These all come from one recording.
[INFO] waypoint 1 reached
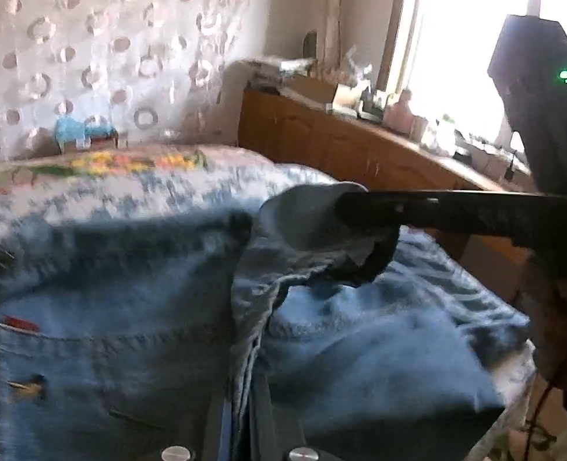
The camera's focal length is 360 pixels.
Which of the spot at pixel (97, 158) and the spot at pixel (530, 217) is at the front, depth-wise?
spot at pixel (530, 217)
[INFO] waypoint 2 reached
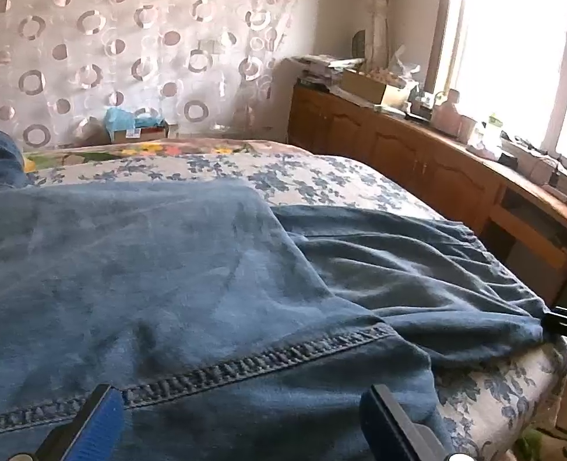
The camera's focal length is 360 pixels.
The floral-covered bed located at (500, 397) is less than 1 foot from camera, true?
yes
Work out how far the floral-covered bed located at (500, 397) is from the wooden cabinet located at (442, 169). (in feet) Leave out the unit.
4.5
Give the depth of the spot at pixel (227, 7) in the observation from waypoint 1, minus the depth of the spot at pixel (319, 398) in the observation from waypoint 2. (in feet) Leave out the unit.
5.6
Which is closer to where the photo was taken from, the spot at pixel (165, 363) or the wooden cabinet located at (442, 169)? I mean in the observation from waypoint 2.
spot at pixel (165, 363)
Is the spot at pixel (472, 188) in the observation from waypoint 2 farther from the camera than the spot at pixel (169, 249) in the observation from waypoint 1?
yes
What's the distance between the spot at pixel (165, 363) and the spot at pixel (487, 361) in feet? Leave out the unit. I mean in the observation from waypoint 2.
0.8
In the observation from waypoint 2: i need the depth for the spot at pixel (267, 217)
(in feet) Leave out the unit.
0.9
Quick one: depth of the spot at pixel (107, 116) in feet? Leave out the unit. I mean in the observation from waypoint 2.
5.7
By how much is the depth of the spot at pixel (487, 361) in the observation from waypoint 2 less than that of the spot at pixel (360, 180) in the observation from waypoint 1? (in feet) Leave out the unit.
4.6
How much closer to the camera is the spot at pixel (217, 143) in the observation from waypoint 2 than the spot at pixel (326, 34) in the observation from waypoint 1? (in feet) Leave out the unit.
1.5
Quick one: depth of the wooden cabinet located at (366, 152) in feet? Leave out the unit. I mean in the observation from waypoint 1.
5.2
